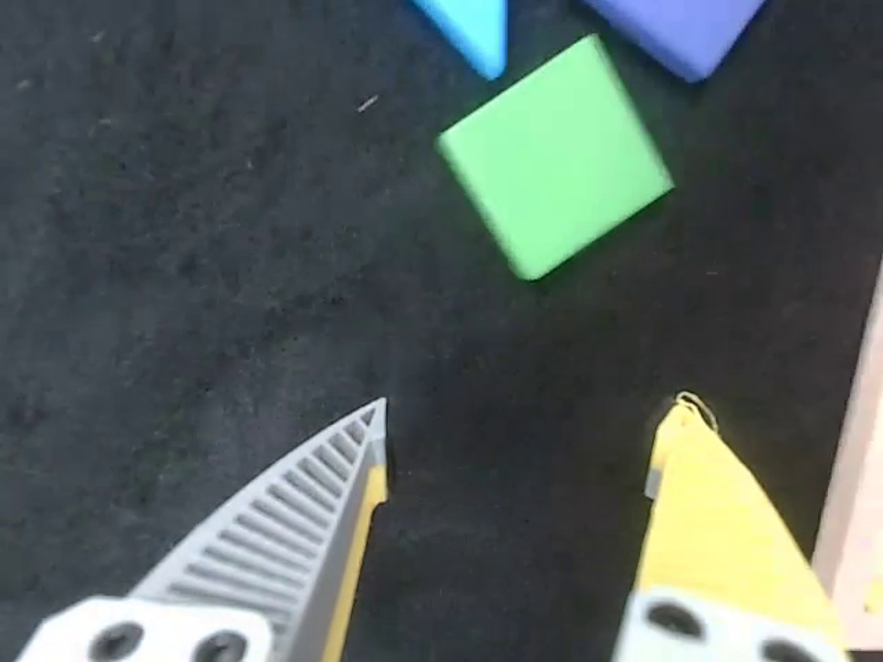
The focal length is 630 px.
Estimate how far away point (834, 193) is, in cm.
13.9
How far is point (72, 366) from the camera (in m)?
0.135
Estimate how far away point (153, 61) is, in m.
0.124
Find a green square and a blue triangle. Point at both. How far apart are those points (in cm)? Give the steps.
Green square: pixel (555, 155), depth ≈ 12.5 cm
Blue triangle: pixel (462, 25), depth ≈ 11.9 cm
Gap across the image ≈ 3.0 cm
Depth gap = 12.5 - 11.9 = 0.6 cm
Distance = √(gap across the image² + depth gap²) = √(3.0² + 0.6²) = 3.1 cm
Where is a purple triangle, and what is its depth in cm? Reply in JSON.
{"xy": [683, 28], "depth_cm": 12.3}
